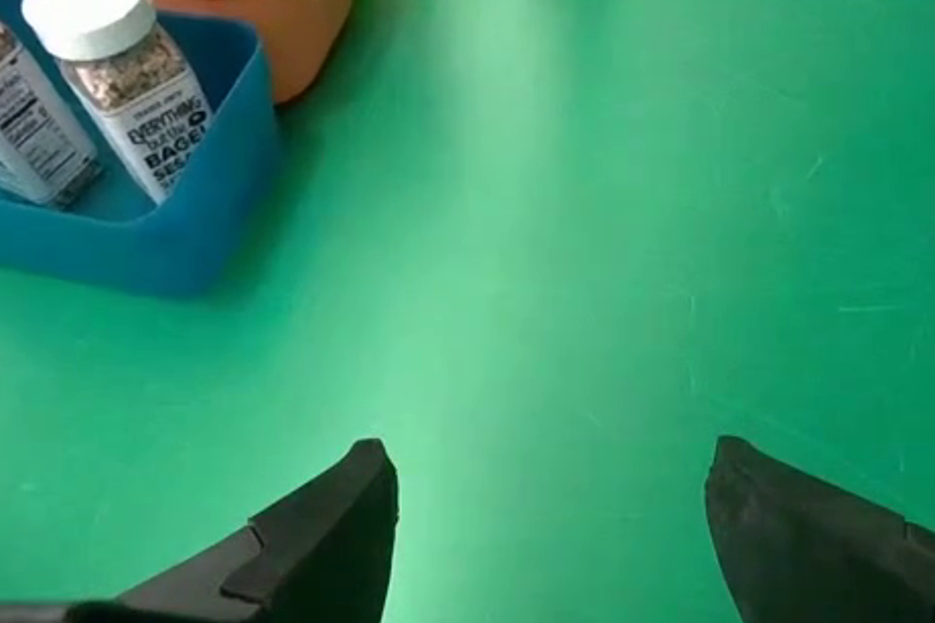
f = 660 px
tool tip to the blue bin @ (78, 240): 25 centimetres
